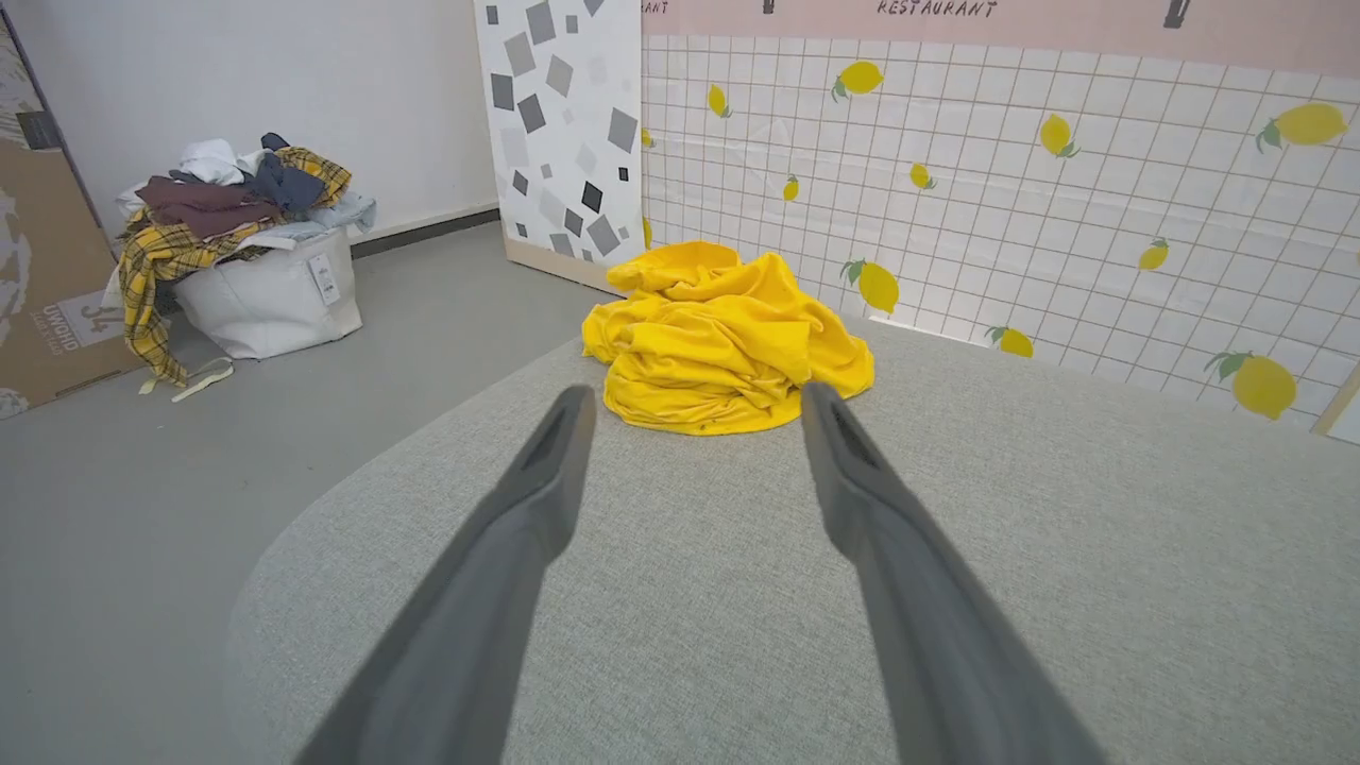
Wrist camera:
The garment is how far from the camera?
33.9 centimeters
To pick up the garment, how wide is it across?
15.8 centimeters
